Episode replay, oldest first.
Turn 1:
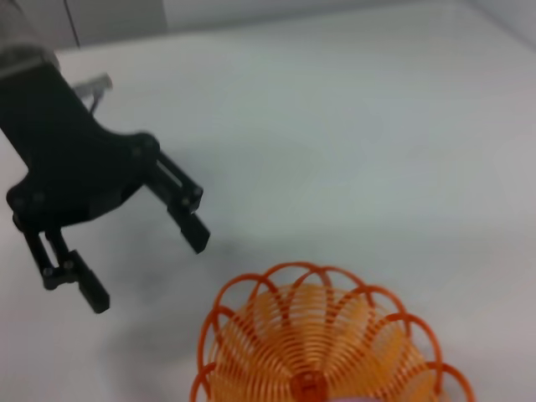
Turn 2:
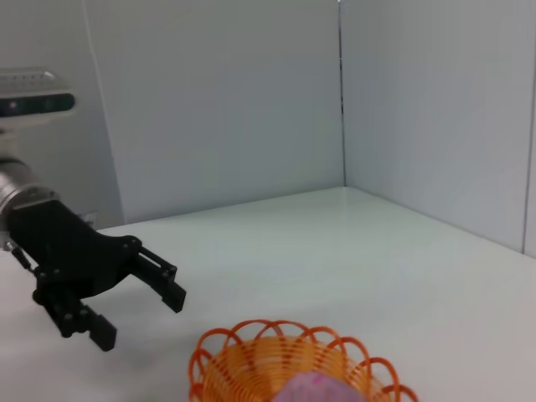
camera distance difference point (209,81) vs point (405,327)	37.3 cm.
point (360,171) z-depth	89.5 cm.
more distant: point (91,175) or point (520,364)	Point (91,175).
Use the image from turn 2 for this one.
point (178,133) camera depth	82.5 cm.
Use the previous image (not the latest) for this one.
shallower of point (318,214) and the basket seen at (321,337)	The basket seen at (321,337).
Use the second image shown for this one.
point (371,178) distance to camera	86.7 cm.
